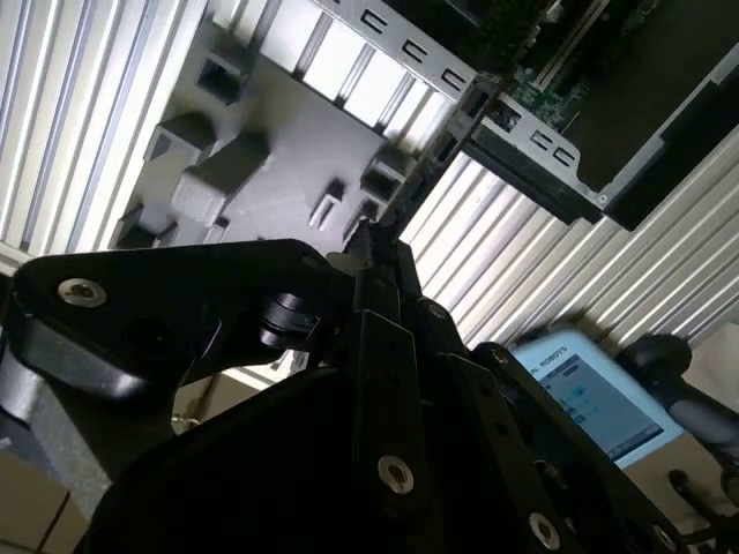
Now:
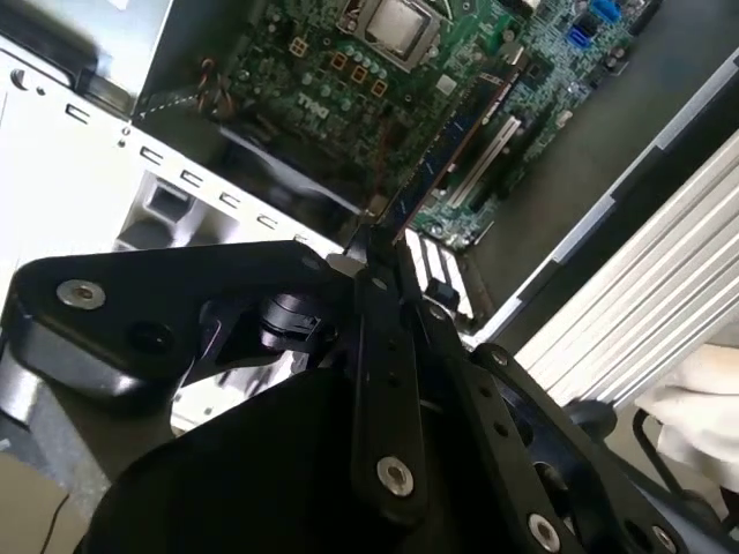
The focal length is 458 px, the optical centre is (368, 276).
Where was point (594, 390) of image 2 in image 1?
[670, 321]
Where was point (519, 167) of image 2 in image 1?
[614, 42]
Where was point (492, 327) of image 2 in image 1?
[625, 177]
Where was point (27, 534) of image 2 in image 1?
[33, 520]
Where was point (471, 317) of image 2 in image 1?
[585, 184]
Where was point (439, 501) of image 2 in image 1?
on the gripper
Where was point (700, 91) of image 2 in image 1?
out of view
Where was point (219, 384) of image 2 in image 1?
hidden
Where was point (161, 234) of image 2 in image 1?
[204, 133]
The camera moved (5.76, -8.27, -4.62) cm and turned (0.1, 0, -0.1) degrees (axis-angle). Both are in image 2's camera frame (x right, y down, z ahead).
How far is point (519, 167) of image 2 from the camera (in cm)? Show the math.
In image 1: (614, 42)
Lens distortion: small
Without the rotation = (614, 42) rotated by (-0.1, 0, 0.1) degrees = (614, 43)
Parallax in y = 43 - 167 = -124 px
Pixels from centre = 43 - 276 = -233 px
Depth = (focal length * move down - pixels from centre * move ahead) / parallax = (458 * (-8.27) - (-233) * (-4.62)) / (-124) = (-3787.66 - 1076.46) / (-124) = -4864.12 / (-124) = 39.2 cm
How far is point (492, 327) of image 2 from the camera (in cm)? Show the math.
In image 1: (625, 177)
Lens distortion: small
Without the rotation = (625, 177) rotated by (-0.1, 0, 0.1) degrees = (625, 178)
Parallax in y = 178 - 327 = -149 px
Pixels from centre = 178 - 276 = -98 px
Depth = (focal length * move down - pixels from centre * move ahead) / parallax = (458 * (-8.27) - (-98) * (-4.62)) / (-149) = (-3787.66 - 452.76) / (-149) = -4240.42 / (-149) = 28.5 cm
